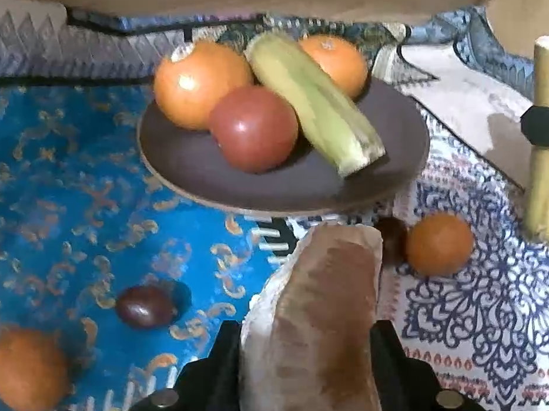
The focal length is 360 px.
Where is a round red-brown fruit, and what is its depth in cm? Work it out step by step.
Pixel: (254, 125)
Edge pixels: (219, 147), (292, 108)
Apparent size = √((292 - 219)² + (147 - 108)²) = 83 px
Physical size ≈ 4.5 cm
Distance = focal length · physical size / apparent size = 360 · 4.5 / 83 = 19.5 cm
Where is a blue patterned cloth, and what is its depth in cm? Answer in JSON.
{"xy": [35, 195], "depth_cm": 18.3}
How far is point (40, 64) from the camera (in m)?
0.167
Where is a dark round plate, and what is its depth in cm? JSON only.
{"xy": [188, 162], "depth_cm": 20.7}
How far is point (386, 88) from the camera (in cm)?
27.0
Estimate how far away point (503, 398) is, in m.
0.135
